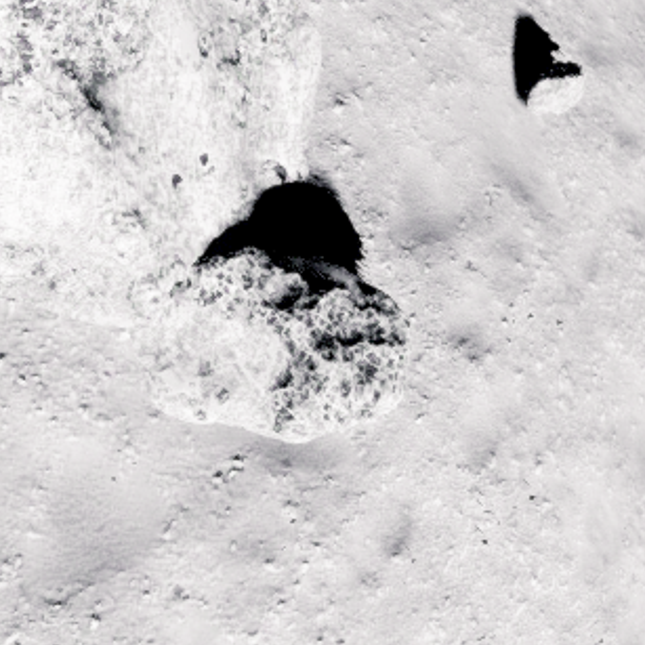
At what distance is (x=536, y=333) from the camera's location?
7739mm

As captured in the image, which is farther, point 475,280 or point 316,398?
point 475,280

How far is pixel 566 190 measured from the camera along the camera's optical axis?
336 inches

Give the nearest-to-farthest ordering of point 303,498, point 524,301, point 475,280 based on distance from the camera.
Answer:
point 303,498, point 475,280, point 524,301

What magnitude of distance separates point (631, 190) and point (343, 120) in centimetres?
483

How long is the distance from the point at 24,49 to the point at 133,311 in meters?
1.78

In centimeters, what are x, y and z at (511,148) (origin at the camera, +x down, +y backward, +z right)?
(-187, -797, 196)

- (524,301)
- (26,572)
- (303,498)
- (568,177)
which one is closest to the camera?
(26,572)

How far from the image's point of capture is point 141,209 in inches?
160

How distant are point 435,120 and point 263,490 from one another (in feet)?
13.8

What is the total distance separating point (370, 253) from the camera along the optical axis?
6287 mm

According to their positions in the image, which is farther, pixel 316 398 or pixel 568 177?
pixel 568 177

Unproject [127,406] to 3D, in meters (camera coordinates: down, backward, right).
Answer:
(0.59, -4.46, -1.36)

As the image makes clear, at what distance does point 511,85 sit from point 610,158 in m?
1.95

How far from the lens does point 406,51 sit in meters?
7.08

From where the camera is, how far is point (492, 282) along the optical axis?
7384 mm

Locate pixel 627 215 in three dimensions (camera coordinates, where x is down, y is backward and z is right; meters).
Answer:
(-1.30, -9.35, 3.66)

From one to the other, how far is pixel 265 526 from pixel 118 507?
123 cm

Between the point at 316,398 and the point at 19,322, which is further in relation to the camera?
the point at 316,398

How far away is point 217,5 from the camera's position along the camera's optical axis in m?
4.72

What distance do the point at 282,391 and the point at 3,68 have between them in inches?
108

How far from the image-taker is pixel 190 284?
14.9ft

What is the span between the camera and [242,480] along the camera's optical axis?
4984 mm
